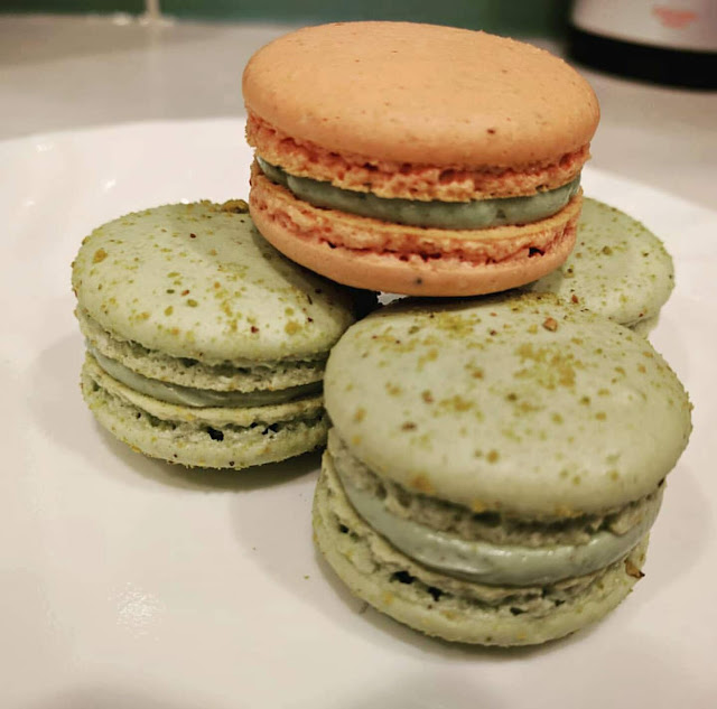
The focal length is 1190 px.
Judging by the image, how wide do you think the orange macaron at (418, 157) is?
A. 11.0cm
B. 7.0cm
C. 17.4cm
D. 4.4cm
D
What's the grasp width for the pistachio macaron at (495, 465)?
A. 4.3cm
B. 2.1cm
A
Please give distance of the buttercream filling at (490, 553) from the pistachio macaron at (495, 465).
1.2cm
